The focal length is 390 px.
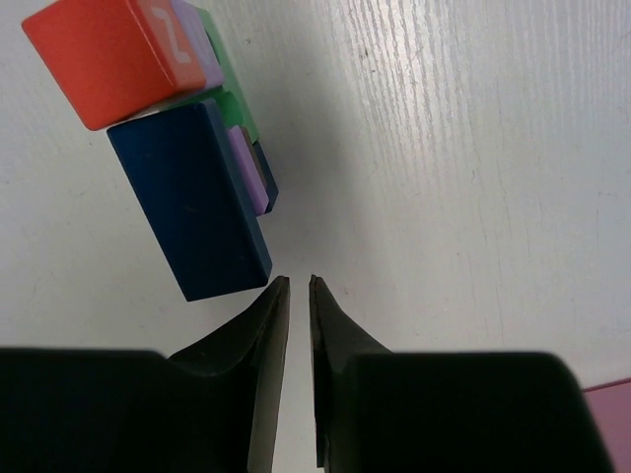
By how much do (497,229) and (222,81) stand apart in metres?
0.160

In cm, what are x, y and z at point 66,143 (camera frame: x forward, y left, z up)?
(19.7, 12.9, 5.1)

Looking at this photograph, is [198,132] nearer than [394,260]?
Yes

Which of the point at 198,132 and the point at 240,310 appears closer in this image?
the point at 198,132

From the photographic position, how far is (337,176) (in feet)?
0.662

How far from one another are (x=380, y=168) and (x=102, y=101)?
133 millimetres

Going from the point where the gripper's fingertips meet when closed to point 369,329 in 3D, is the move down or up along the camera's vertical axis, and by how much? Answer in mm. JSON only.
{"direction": "down", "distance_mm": 38}

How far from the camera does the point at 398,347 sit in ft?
0.818

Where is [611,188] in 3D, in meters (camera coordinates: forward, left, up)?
(0.200, -0.155, 0.028)

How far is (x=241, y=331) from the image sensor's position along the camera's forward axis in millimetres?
90

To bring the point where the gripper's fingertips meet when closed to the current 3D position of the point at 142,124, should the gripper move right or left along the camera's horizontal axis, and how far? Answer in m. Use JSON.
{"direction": "left", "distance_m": 0.041}

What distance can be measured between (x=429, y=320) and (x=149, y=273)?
17.3cm

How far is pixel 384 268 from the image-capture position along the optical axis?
0.224 m

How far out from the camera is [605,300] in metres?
0.230

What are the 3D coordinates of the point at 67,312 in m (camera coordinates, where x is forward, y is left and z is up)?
(0.244, 0.159, -0.045)

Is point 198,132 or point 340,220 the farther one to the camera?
point 340,220

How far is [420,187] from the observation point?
20.3 centimetres

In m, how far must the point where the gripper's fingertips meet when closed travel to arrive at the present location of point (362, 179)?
0.078

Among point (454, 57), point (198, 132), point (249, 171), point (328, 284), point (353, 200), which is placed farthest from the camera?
point (328, 284)

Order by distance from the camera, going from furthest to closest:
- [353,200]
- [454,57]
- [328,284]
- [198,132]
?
1. [328,284]
2. [353,200]
3. [454,57]
4. [198,132]

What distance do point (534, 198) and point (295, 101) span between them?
13.5 cm

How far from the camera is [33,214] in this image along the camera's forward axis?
0.215 m

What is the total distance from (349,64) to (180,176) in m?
0.107

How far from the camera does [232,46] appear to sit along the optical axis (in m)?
0.177

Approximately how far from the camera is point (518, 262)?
22.0 cm

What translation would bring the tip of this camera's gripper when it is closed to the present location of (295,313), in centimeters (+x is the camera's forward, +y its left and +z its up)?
(9.0, 0.6, -2.8)
